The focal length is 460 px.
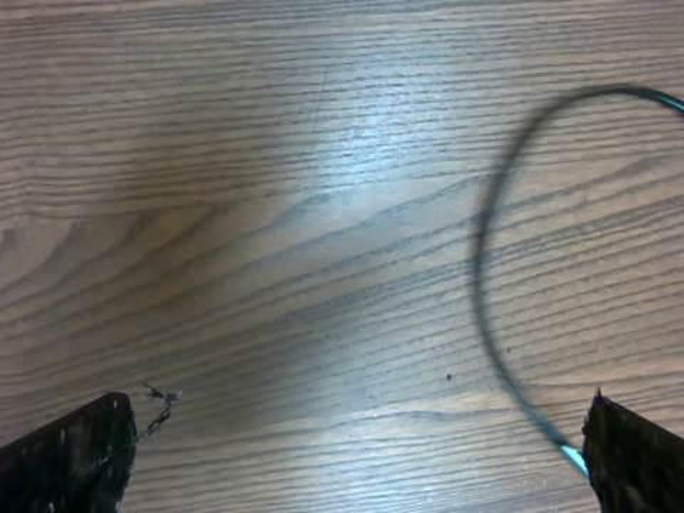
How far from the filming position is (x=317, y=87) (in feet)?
0.735

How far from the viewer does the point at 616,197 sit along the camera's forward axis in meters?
0.246

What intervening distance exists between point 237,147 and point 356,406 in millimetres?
149

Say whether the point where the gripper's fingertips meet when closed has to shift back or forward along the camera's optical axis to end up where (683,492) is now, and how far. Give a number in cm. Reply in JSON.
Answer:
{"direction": "back", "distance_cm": 3.0}

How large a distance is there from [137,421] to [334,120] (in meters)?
0.183

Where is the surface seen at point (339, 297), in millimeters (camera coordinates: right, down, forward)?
(-1, 21, 242)

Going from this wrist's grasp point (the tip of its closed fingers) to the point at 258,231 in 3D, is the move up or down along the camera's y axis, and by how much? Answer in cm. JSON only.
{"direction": "up", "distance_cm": 4.6}

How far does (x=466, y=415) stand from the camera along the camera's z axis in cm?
26.0

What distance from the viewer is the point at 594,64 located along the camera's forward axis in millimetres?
233

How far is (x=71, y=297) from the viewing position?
0.756 ft

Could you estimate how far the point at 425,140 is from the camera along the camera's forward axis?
0.232 m

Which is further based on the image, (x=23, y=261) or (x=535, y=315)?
(x=535, y=315)

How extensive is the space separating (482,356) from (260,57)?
0.193 m

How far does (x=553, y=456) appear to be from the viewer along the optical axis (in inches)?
10.63

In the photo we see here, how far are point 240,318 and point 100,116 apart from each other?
11.5 centimetres

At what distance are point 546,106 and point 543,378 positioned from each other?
15.1cm

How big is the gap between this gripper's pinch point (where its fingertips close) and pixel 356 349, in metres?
0.153

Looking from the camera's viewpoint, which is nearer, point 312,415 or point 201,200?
point 201,200

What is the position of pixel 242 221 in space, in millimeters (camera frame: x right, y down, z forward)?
(-49, -17, 231)

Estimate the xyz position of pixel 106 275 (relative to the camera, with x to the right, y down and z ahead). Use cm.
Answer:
(-11.4, 0.9, 23.0)

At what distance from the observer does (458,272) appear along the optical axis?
0.245 m

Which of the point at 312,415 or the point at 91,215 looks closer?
the point at 91,215

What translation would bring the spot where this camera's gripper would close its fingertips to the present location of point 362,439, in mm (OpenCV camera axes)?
(8, 68, 162)

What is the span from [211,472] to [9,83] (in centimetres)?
21.3

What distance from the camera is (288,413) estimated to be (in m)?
0.250
